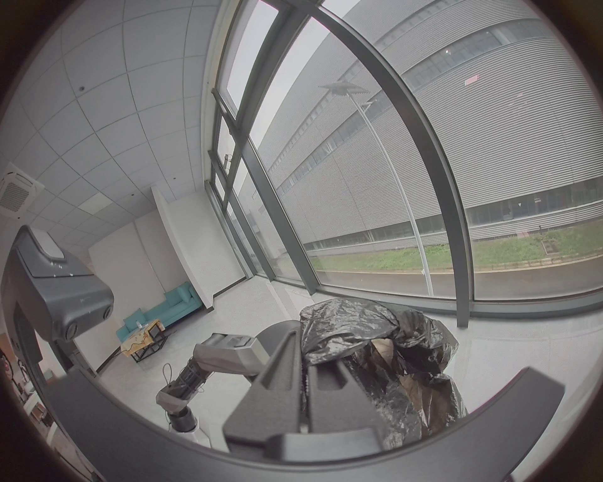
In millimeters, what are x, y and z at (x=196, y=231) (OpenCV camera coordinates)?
(-3221, -326, 4481)

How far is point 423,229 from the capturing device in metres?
0.69

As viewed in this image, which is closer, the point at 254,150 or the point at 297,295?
the point at 254,150

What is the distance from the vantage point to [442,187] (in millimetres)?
453

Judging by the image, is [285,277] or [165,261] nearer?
[285,277]

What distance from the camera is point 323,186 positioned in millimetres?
1104

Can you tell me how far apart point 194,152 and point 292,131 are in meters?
3.47

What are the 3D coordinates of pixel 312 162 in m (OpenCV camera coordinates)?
(0.081, -0.554, 1.062)

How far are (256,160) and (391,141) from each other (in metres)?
1.38

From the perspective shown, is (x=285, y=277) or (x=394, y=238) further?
(x=285, y=277)

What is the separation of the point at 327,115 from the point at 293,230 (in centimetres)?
111.0

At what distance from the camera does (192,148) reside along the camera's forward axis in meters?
2.97

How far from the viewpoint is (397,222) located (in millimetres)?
800

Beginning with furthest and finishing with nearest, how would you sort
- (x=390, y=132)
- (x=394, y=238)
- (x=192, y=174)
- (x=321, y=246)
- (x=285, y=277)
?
(x=192, y=174), (x=285, y=277), (x=321, y=246), (x=394, y=238), (x=390, y=132)

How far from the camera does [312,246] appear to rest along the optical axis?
157.2cm

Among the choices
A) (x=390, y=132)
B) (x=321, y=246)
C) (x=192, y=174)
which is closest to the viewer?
(x=390, y=132)

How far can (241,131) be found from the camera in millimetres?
1504

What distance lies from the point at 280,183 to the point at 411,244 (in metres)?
1.20

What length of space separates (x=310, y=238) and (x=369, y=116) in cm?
110.0

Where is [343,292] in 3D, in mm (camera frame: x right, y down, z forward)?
(385, 466, 1429)

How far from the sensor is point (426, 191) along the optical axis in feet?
1.99

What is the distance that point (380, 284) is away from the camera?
1099 millimetres

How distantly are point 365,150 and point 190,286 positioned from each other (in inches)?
226.53
